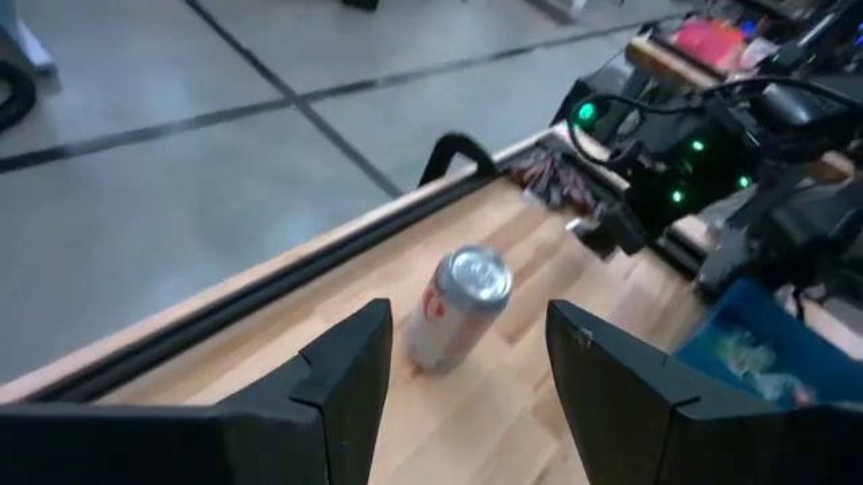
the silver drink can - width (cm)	6
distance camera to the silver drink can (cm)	34
